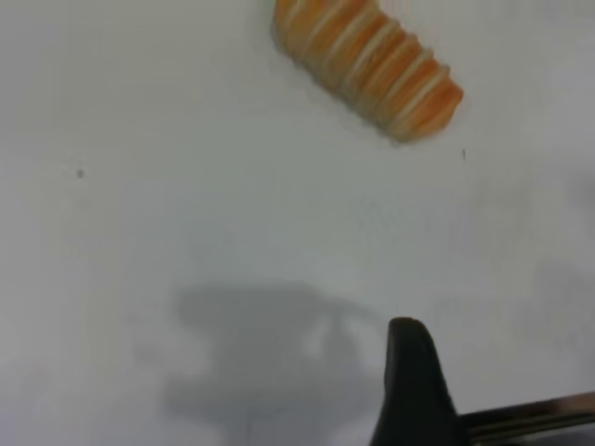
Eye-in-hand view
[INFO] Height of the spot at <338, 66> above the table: 3 centimeters.
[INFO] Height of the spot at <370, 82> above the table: 4 centimeters.
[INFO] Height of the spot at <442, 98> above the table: 4 centimeters.
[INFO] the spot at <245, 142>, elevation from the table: 0 centimeters.
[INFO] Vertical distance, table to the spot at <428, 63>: 4 centimeters.
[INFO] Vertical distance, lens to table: 40 centimeters.
